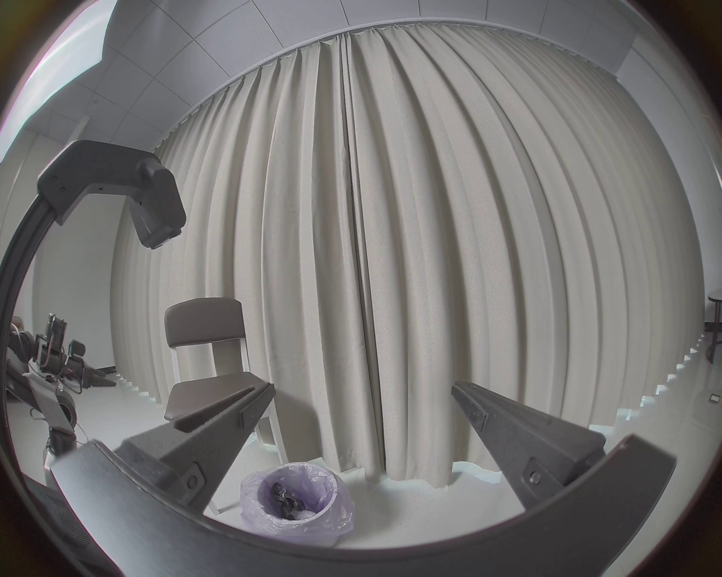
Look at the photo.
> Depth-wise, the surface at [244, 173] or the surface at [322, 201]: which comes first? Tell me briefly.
The surface at [322, 201], I think.
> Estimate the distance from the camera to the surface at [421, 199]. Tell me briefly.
Estimated at 0.57 metres.
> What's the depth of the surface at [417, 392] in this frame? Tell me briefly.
Approximately 0.57 metres.
